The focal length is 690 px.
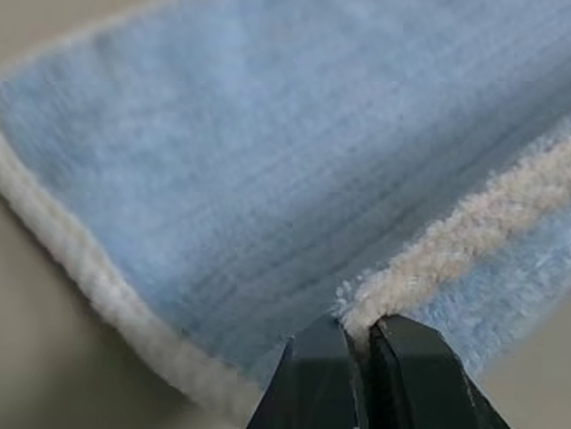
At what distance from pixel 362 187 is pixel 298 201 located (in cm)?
2.1

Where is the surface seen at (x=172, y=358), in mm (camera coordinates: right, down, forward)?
(-27, 34, 159)

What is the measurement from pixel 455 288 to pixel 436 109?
14.0 centimetres

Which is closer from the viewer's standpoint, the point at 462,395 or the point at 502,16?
the point at 462,395

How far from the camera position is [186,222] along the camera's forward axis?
0.188 m

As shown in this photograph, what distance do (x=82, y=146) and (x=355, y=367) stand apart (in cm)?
14.2

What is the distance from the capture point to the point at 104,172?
0.639 feet

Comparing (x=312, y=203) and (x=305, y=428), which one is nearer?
(x=305, y=428)

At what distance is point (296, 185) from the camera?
202 millimetres

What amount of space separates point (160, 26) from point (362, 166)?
3.43 inches

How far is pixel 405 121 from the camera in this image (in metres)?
0.226

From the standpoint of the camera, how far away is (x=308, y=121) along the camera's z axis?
0.221 meters

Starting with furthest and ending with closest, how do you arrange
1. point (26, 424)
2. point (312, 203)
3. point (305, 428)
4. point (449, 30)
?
point (449, 30)
point (312, 203)
point (26, 424)
point (305, 428)

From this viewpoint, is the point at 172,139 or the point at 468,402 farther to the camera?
the point at 172,139

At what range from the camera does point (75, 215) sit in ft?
0.603

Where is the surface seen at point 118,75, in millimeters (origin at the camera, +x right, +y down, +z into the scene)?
(-53, -44, 220)

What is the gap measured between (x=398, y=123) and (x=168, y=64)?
3.05 inches

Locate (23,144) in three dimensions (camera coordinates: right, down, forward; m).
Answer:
(-0.075, -0.020, 0.198)

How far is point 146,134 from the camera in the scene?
0.677 ft

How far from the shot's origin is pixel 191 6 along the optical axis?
24.8cm

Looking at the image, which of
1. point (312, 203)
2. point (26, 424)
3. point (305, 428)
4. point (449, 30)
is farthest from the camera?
point (449, 30)

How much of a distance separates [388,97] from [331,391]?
0.176 m

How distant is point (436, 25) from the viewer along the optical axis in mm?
264
